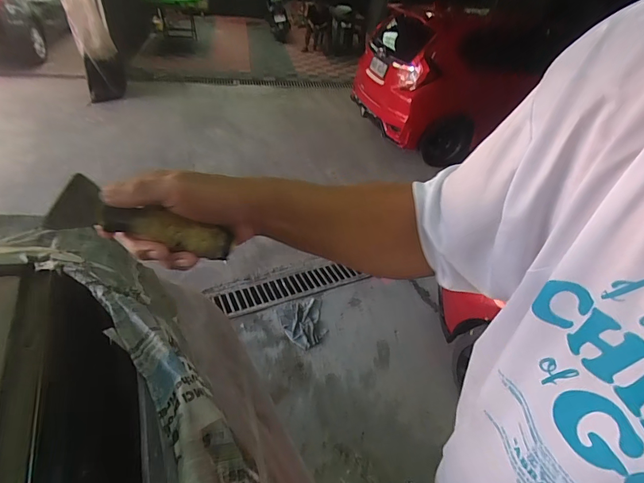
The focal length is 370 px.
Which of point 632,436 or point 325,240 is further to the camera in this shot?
point 325,240

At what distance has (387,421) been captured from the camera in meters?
1.913

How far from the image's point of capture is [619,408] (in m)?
0.194

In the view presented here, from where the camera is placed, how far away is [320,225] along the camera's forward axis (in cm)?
35.7

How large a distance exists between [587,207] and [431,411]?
78.69 inches

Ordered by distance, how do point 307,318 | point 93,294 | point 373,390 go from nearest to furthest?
point 93,294 → point 373,390 → point 307,318

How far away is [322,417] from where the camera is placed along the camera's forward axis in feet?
6.229

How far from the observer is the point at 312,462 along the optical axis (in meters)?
1.685

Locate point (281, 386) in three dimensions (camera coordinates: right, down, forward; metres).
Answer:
(-0.223, 0.805, 2.055)

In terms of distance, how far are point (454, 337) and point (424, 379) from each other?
293 millimetres

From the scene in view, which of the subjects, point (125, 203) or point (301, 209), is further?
point (301, 209)

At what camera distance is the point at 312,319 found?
2.379m

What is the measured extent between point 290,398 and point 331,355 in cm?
38.7

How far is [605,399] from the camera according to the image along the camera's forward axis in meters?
0.201

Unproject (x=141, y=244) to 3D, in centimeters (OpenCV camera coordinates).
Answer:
(-15.1, 0.2, 30.8)

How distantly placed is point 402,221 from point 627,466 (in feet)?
0.772

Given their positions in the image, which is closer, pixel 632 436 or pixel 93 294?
pixel 632 436

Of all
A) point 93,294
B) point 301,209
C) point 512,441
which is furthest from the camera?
point 93,294

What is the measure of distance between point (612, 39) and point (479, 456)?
320 millimetres

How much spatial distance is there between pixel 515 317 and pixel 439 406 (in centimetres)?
194.5

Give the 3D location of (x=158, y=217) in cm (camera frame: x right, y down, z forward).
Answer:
(-13.6, -2.0, 30.7)

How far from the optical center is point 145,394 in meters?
0.420

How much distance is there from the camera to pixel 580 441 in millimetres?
214
